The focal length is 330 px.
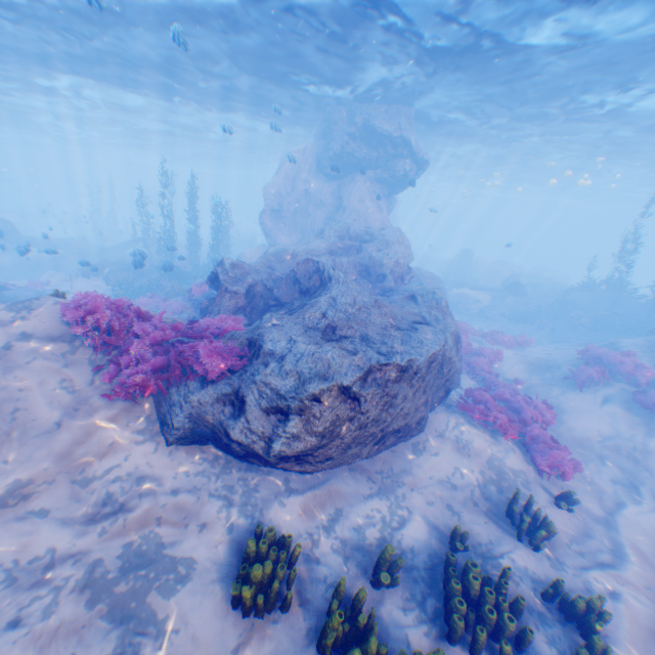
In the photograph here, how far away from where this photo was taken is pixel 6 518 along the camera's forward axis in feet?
14.6

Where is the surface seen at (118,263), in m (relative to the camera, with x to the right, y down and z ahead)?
(-15.70, -4.80, 24.56)

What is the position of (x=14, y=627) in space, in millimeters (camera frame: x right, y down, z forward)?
(-3446, 3310, 3609)

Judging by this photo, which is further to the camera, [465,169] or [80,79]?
[465,169]

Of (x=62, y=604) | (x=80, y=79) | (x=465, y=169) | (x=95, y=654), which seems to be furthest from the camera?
(x=465, y=169)

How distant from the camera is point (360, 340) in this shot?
7152 mm

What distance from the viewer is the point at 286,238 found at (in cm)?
2339

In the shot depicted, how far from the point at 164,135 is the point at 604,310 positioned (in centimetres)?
4361

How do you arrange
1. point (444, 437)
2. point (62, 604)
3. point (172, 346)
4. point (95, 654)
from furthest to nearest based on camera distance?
point (444, 437) > point (172, 346) > point (62, 604) > point (95, 654)

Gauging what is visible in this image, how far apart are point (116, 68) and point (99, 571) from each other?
24.8m

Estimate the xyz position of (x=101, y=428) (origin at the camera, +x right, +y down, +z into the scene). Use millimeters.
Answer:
(-3997, 1786, 5801)

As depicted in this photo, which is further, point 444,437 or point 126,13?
point 126,13

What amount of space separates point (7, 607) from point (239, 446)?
319cm

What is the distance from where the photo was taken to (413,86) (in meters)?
17.7

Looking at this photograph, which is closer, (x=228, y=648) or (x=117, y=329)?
(x=228, y=648)

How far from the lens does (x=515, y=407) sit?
34.0 feet

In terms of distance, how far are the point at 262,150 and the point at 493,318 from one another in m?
31.7

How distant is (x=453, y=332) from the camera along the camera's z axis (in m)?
9.97

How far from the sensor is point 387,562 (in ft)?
17.0

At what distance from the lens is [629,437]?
10.7 metres

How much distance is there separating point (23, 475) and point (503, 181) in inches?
2158

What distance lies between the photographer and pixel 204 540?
498cm

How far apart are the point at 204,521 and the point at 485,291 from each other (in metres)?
30.0
